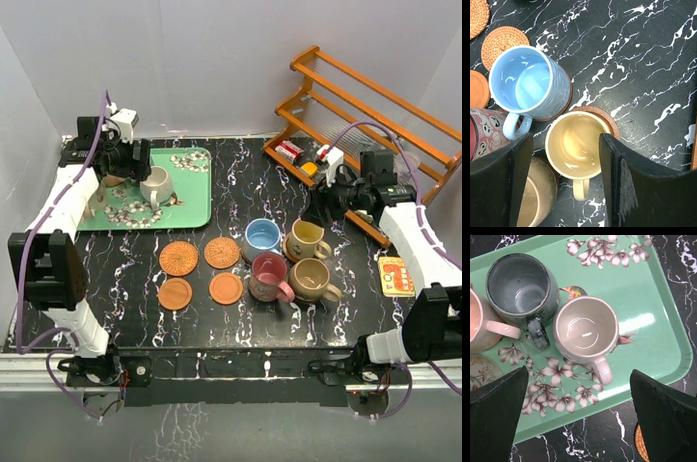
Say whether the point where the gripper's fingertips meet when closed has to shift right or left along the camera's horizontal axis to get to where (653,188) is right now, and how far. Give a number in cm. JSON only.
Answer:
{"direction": "right", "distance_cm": 3.5}

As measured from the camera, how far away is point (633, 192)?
7.0 centimetres

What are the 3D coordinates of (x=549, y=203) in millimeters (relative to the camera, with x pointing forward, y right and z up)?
(249, -47, -122)

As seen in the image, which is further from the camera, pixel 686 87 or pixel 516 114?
pixel 686 87

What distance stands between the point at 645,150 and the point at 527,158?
235mm

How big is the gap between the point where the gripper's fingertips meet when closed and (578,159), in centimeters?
16.5

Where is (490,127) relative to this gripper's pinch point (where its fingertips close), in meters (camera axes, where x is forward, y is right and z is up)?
(0.088, -0.107, -0.001)

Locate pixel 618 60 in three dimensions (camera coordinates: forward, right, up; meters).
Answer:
(0.326, 0.060, 0.091)

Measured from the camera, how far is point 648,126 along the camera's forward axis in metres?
0.313

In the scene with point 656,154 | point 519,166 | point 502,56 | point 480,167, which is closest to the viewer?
point 480,167

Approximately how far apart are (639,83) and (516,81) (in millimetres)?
210

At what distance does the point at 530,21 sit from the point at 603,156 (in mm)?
317

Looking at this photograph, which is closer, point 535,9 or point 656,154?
point 656,154

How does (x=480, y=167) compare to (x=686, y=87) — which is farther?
(x=686, y=87)

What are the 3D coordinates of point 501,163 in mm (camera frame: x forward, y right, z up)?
(81, -37, -23)

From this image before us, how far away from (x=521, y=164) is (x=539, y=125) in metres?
0.223

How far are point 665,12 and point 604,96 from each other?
0.178 m

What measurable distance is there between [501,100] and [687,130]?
28.9 cm

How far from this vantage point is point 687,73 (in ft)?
1.025

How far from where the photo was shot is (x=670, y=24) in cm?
32.1

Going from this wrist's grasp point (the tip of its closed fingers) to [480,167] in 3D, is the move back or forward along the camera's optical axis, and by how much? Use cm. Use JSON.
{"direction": "back", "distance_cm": 7.3}

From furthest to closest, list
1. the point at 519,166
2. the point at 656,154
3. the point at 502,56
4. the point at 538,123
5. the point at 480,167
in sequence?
the point at 538,123 > the point at 656,154 > the point at 502,56 > the point at 519,166 > the point at 480,167

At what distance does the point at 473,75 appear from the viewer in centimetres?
34.5

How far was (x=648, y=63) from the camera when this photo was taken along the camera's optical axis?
0.320 m

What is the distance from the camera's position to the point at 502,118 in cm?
27.9

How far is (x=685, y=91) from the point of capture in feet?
1.020

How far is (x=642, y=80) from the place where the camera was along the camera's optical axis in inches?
12.58
